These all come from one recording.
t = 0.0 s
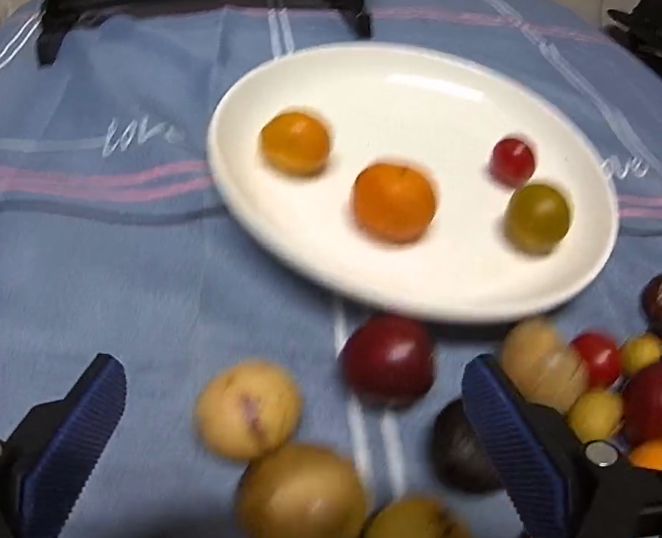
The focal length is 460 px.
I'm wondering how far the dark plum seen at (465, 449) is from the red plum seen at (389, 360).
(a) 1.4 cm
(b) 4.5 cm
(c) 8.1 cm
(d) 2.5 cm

(b) 4.5 cm

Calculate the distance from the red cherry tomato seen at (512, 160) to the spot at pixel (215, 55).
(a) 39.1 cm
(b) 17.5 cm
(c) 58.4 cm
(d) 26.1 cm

(d) 26.1 cm

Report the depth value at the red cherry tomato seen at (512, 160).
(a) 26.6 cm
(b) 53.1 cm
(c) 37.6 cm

(a) 26.6 cm

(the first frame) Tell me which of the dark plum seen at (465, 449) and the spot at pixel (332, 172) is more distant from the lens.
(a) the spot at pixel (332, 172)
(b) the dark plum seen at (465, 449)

(a) the spot at pixel (332, 172)

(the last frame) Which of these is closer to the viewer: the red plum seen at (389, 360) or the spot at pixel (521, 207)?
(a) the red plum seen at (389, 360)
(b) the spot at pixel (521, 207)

(a) the red plum seen at (389, 360)

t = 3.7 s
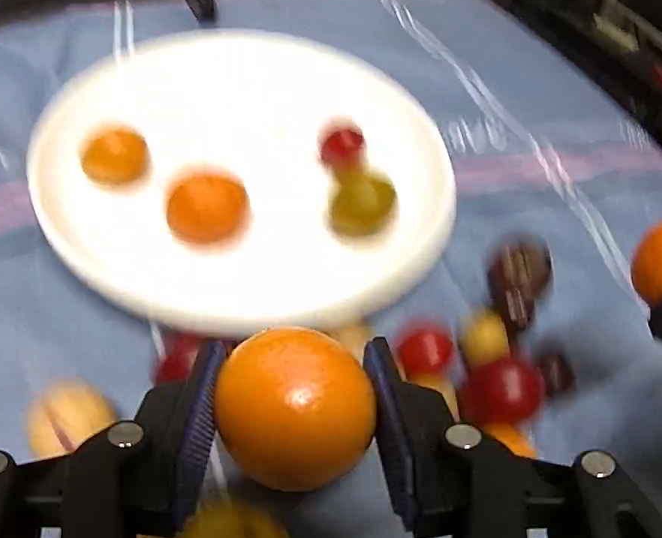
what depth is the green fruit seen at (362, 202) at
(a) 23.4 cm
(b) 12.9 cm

(a) 23.4 cm

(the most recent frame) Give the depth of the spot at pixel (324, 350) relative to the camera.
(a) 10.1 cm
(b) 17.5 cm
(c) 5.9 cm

(a) 10.1 cm

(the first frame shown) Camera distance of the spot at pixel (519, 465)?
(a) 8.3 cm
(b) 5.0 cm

(a) 8.3 cm

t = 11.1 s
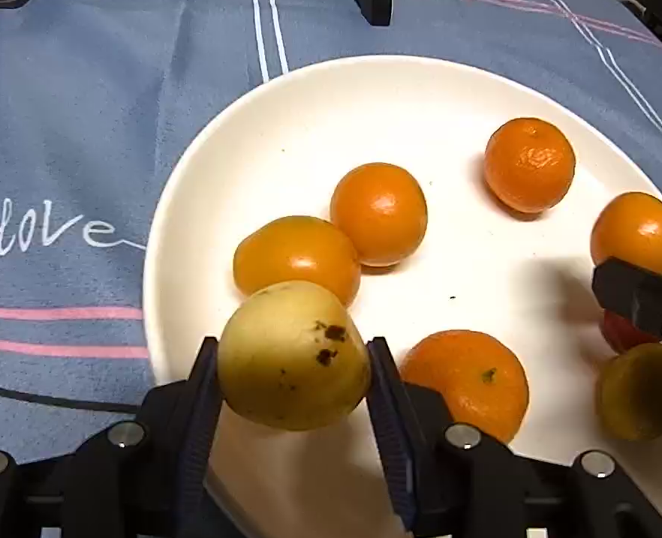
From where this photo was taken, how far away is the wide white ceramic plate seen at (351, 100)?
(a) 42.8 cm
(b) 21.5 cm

(b) 21.5 cm

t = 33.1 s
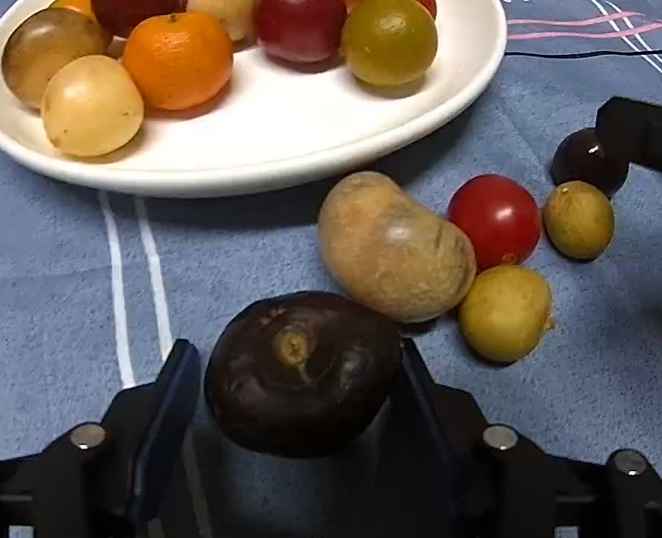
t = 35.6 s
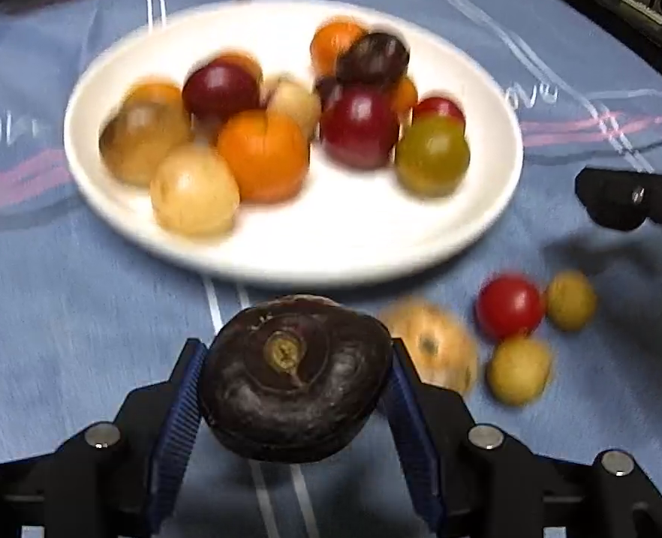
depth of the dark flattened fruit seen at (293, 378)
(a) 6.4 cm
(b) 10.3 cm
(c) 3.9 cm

(b) 10.3 cm

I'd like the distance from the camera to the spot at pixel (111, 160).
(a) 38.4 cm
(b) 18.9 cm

(b) 18.9 cm

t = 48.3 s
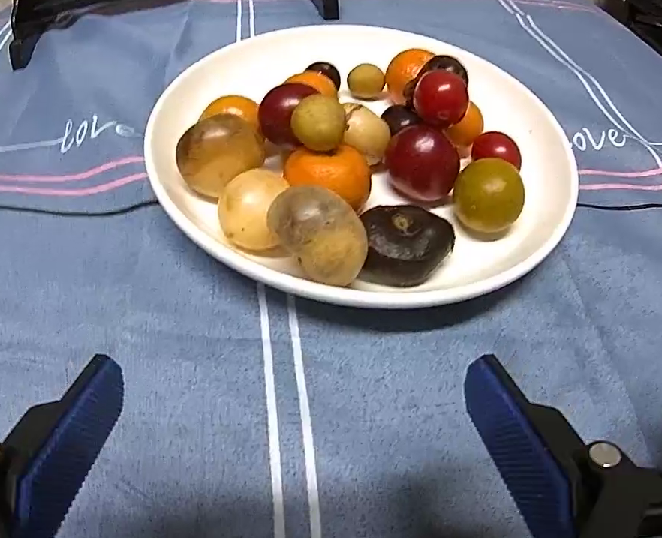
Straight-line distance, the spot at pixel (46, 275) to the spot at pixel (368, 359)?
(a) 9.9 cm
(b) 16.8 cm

(b) 16.8 cm

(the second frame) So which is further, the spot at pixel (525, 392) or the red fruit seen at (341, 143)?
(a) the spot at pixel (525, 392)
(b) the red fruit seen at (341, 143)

(b) the red fruit seen at (341, 143)

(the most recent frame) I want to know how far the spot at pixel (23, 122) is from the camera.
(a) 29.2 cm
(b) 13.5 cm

(a) 29.2 cm

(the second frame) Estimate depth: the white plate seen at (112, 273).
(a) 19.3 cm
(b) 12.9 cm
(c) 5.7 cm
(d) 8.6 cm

(a) 19.3 cm

